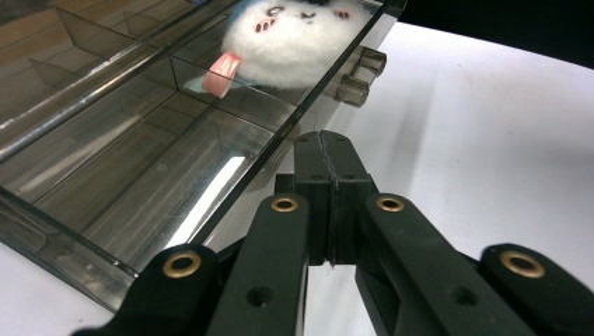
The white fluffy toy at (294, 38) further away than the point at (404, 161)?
no

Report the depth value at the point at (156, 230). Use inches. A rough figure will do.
7 inches

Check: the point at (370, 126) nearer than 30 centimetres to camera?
yes

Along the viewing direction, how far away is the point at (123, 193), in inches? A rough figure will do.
7 inches

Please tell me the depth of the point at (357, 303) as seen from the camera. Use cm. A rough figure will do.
15 centimetres

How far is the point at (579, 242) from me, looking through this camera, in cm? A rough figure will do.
18 centimetres

